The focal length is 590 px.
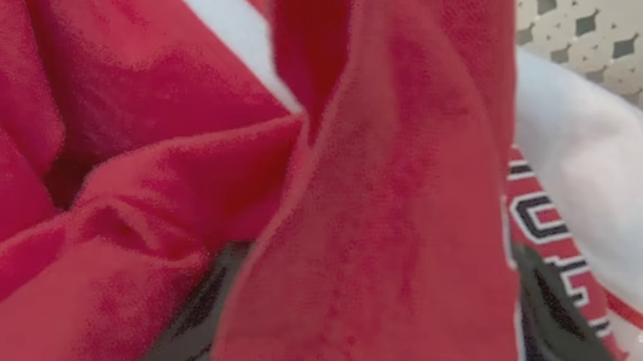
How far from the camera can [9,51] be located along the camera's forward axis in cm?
10.2

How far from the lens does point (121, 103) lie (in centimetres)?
11.3

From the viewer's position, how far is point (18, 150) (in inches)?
4.11

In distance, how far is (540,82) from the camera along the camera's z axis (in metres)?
0.149

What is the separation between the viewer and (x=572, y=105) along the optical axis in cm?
14.7

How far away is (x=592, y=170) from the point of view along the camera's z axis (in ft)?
0.478

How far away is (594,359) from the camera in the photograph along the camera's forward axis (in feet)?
0.251

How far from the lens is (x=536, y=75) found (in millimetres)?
150

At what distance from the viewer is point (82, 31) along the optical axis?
0.107 metres
